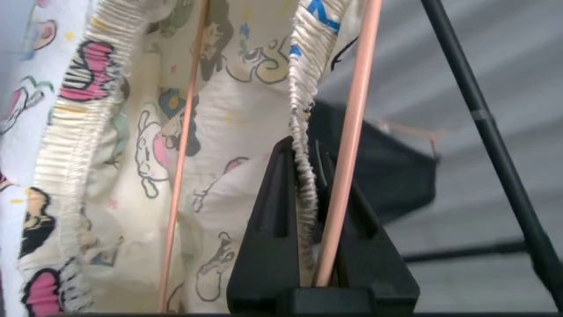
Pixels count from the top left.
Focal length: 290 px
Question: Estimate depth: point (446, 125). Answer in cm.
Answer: Maybe 98.9cm.

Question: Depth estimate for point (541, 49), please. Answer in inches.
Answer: It's 32.3in away.

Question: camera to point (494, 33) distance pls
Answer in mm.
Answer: Depth: 881mm.

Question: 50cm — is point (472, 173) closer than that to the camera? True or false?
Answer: False.

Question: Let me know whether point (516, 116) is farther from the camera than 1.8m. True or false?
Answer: False.

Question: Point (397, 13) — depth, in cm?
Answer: The camera is 104.1cm from point (397, 13).

